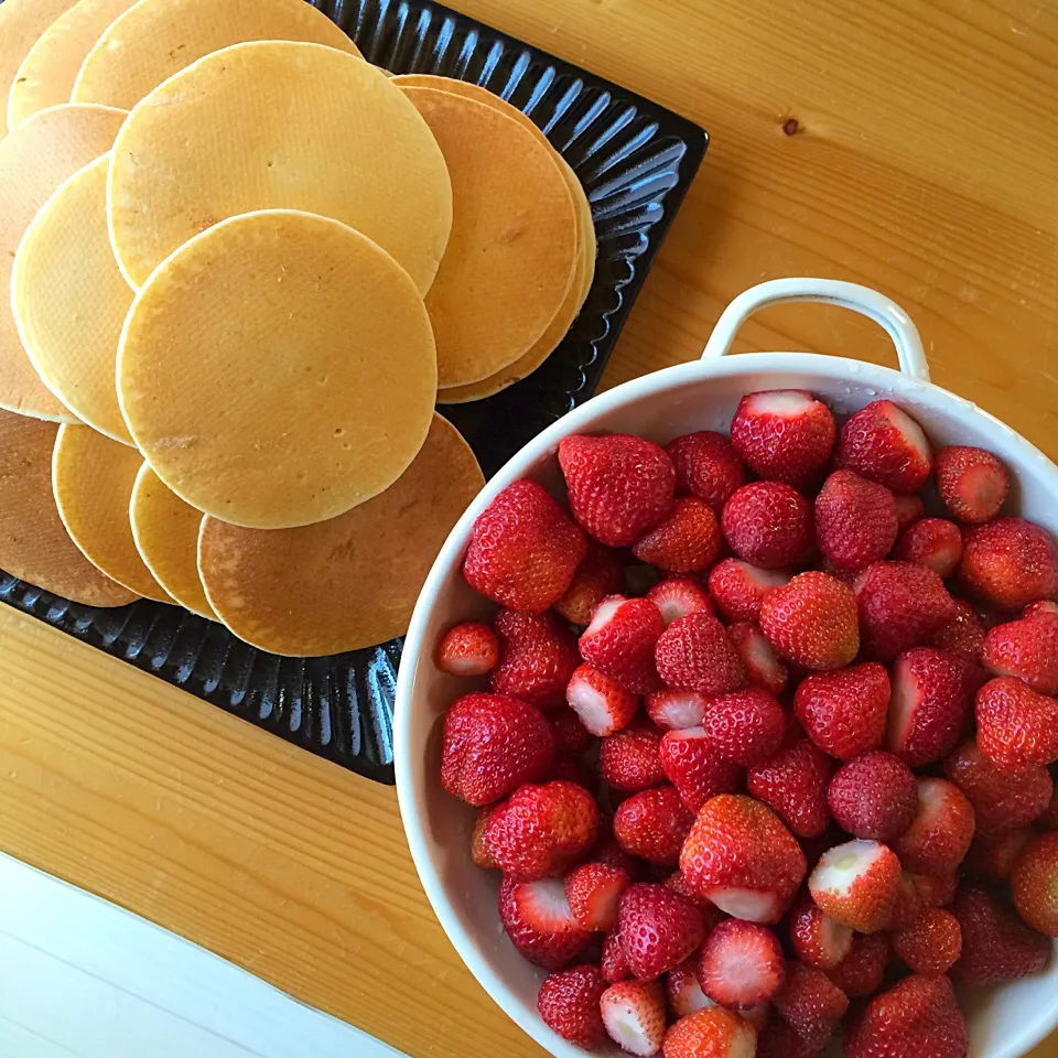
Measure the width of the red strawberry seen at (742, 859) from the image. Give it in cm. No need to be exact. 3cm
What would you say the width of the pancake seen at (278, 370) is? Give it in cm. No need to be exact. 10cm
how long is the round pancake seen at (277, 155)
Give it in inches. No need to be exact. 4in
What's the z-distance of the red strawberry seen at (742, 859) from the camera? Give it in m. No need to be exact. 0.40m
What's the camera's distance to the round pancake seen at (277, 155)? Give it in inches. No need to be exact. 19in
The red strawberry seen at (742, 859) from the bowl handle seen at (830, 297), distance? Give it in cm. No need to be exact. 17cm
